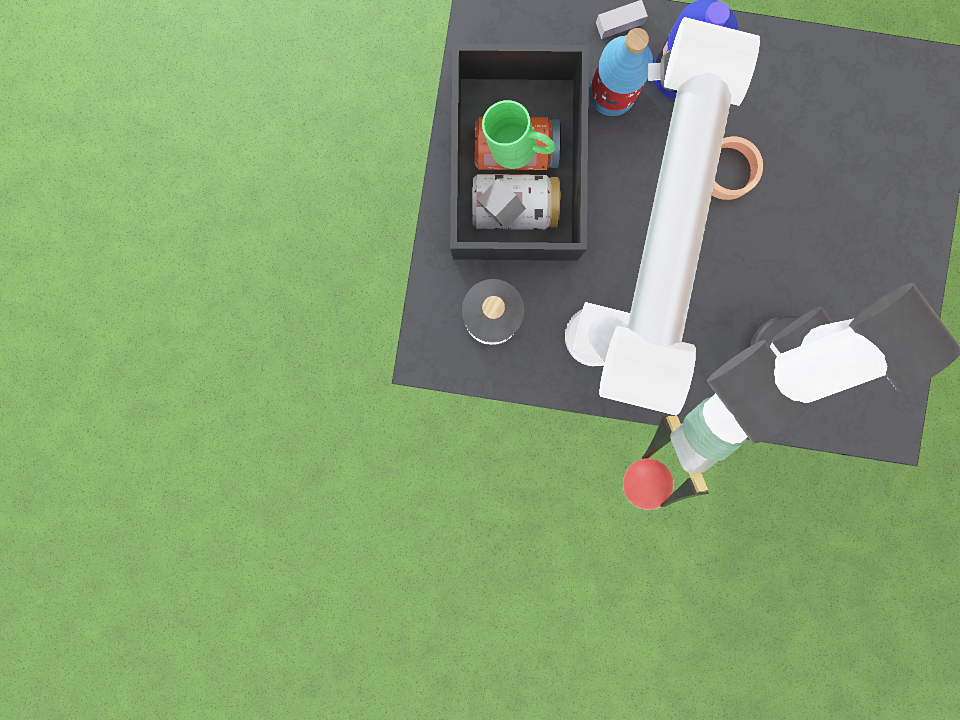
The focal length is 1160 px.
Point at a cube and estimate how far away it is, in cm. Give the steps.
Position in the image: (501, 203)
Edge pixels: (487, 189), (515, 217)
Size in pixels = √((515 − 487)² + (217 − 189)²) = 40 px
True size ≈ 6.0 cm
Depth = focal length × true size ÷ size in pixels = 1160 × 6.0 ÷ 40 = 174.0 cm
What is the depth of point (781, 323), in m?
1.823
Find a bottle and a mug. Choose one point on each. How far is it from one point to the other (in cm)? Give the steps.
Bottle: at (492, 311), depth ≈ 154.8 cm
Mug: at (509, 129), depth ≈ 177.2 cm
Gap in the image plane ≈ 29.0 cm
Depth gap = 177.2 − 154.8 = 22.4 cm
Total distance = √(gap in the image plane² + depth gap²) = √(29.0² + 22.4²) = 36.6 cm
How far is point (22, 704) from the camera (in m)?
2.545
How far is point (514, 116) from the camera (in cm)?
173.4
